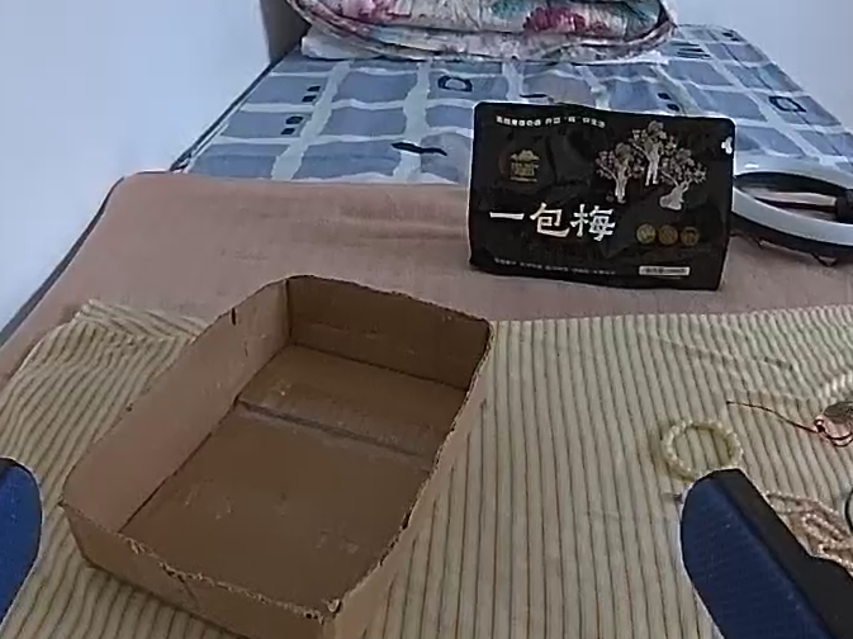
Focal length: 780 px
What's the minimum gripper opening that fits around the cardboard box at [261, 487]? 18.0 cm wide.
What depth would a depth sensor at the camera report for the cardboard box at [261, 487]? It's about 46.6 cm away.
